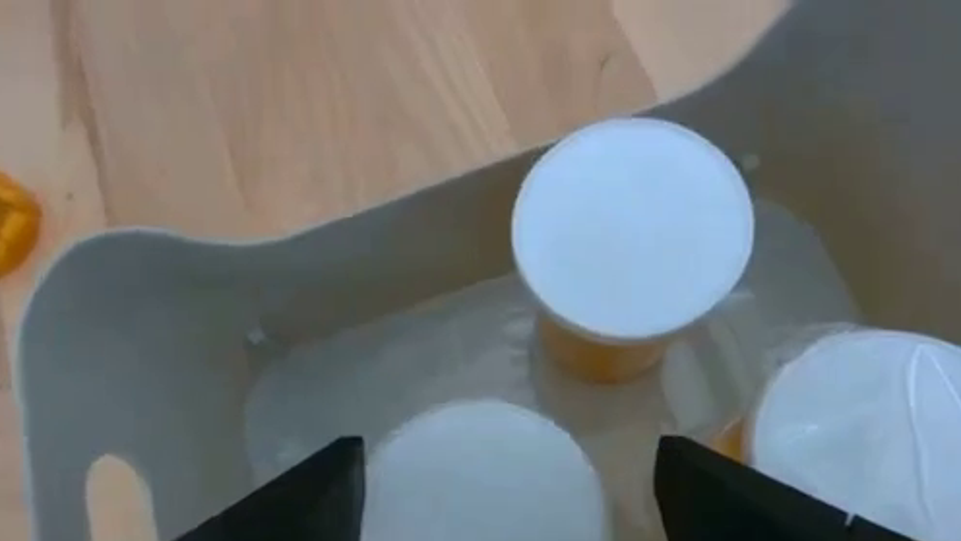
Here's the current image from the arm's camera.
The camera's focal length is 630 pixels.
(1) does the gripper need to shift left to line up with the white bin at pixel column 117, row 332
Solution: Yes.
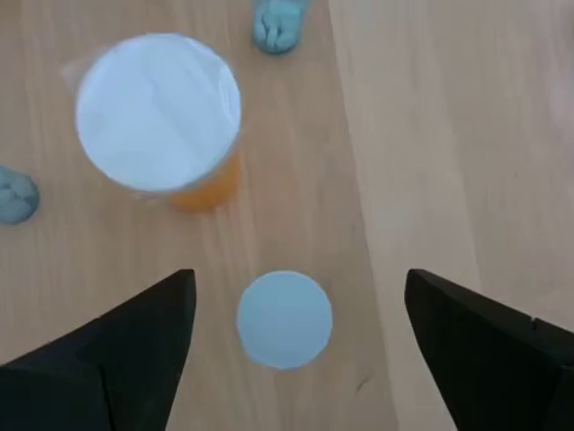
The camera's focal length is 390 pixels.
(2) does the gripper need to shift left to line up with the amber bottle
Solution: Yes.
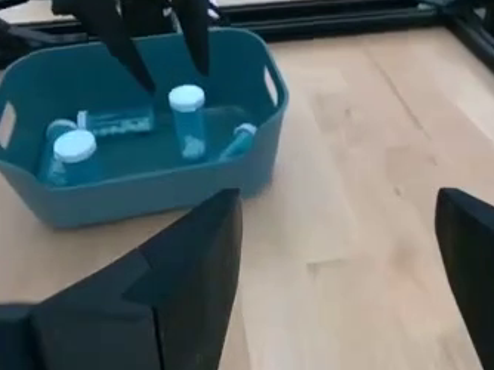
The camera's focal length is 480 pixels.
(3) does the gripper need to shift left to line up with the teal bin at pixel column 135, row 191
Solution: Yes.
